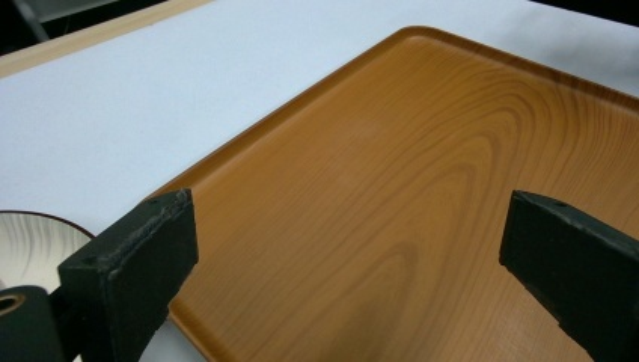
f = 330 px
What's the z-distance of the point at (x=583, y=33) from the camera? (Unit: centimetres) 40.8 centimeters from the camera.
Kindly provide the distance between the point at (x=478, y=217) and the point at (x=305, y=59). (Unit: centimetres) Approximately 23.5 centimeters.
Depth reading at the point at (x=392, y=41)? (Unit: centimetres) Roughly 36.3 centimeters.
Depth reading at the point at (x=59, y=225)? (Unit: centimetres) The point at (x=59, y=225) sits about 17.4 centimeters away.
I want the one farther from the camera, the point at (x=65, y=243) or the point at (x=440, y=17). The point at (x=440, y=17) is farther.
